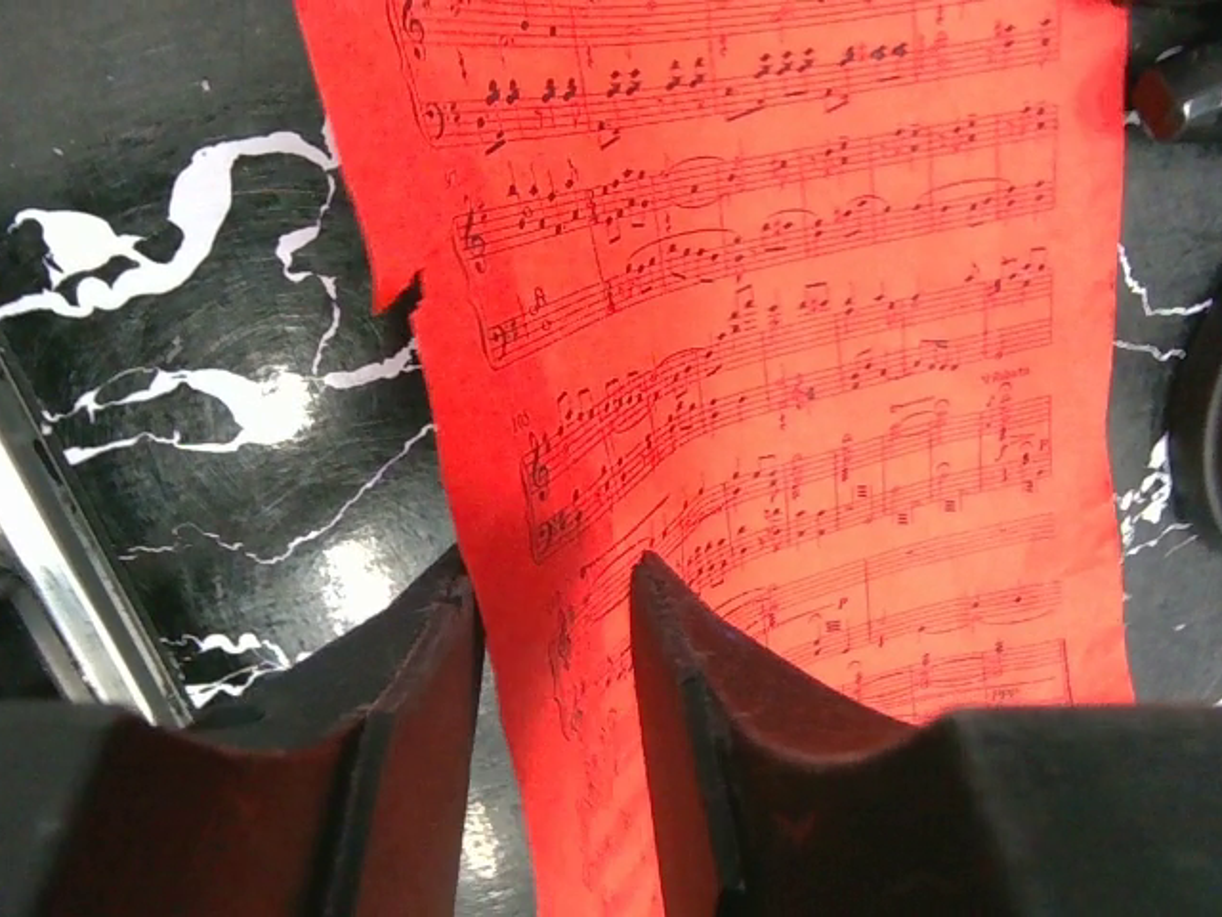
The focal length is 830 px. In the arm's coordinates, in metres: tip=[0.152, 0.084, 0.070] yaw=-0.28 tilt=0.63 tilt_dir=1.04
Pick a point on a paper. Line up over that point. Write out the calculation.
Paper: pixel (741, 211)
Spot straight below the gripper: (516, 475)
Gap right in the image ~ 0.054 m
Gap up in the image ~ 0.062 m
Image right, in the arm's axes = (cos(yaw), sin(yaw)) = (cos(-0.28), sin(-0.28)) = (0.961, -0.276)
Image up, in the arm's axes = (-sin(yaw), cos(yaw)) = (0.276, 0.961)
Move = gap right * image right + gap up * image up = 0.054 * (0.961, -0.276) + 0.062 * (0.276, 0.961) = (0.069, 0.045) m
New position = tip + move = (0.152, 0.084) + (0.069, 0.045) = (0.221, 0.129) m
Distance to move = sqrt(0.069**2 + 0.045**2) = 0.082 m
Lined up before moving (within 0.02 m)? 0.082 >= 0.02, so no
